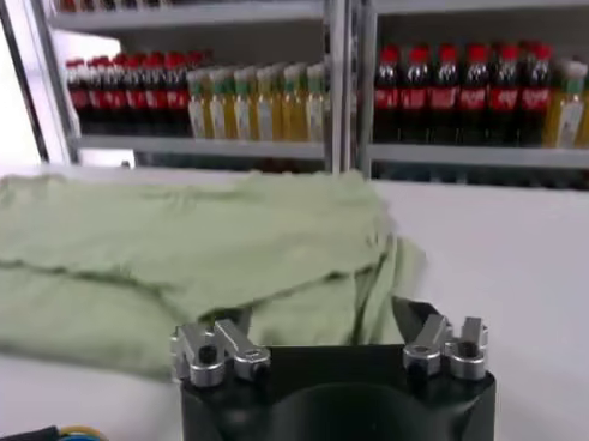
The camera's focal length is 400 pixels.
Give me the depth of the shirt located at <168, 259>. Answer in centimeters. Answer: It's 38.3 cm away.
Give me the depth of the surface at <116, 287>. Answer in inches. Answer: It's about 13.7 in away.
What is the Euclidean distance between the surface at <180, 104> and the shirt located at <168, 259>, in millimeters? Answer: Just about 933 mm.
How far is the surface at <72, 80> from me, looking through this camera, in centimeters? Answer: The depth is 129.6 cm.
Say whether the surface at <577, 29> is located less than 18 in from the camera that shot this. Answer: no
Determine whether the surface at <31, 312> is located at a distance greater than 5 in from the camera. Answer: yes
